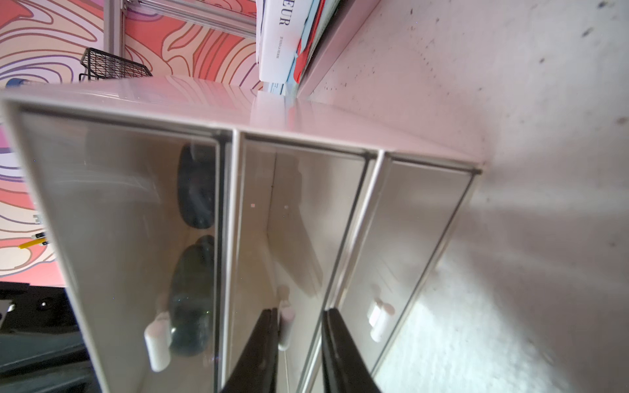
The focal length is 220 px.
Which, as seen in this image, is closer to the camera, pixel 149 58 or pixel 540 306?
pixel 540 306

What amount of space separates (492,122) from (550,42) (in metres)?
0.025

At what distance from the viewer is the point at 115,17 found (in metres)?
0.493

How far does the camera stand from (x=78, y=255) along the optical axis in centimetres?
6.5

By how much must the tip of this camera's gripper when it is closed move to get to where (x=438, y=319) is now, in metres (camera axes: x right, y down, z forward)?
(0.065, 0.005, 0.012)

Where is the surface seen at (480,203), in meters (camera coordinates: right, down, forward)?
(0.073, 0.003, 0.091)

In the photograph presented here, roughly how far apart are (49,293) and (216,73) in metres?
0.567

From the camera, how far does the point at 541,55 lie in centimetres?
7.4

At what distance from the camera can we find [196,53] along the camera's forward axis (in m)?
0.571

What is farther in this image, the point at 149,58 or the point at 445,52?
the point at 149,58

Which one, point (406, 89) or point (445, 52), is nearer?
point (445, 52)

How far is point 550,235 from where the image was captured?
0.071 metres

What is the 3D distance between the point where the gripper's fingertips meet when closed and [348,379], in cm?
3.8

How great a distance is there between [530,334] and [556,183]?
1.88 inches

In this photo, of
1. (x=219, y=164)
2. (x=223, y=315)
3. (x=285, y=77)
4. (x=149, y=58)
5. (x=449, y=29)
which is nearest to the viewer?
(x=219, y=164)

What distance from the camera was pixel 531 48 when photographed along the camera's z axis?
0.076m

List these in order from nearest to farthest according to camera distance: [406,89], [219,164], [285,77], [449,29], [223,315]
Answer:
[219,164]
[223,315]
[449,29]
[406,89]
[285,77]

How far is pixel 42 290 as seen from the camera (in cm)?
16.5

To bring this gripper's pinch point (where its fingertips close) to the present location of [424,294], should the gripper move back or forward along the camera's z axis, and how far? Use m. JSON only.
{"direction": "forward", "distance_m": 0.020}

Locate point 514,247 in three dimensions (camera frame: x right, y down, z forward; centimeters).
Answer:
(7.6, 1.7, 7.9)

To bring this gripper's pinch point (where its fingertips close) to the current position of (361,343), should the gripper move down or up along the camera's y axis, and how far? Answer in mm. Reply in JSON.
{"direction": "down", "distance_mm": 25}

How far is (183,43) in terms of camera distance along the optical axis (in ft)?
1.839

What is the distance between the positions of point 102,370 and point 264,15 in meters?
0.286

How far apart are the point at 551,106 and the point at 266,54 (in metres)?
0.289

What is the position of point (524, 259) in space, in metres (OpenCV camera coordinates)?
(0.077, 0.021, 0.077)

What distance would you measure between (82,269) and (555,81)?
158 mm

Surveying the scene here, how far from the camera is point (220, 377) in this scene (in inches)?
3.94
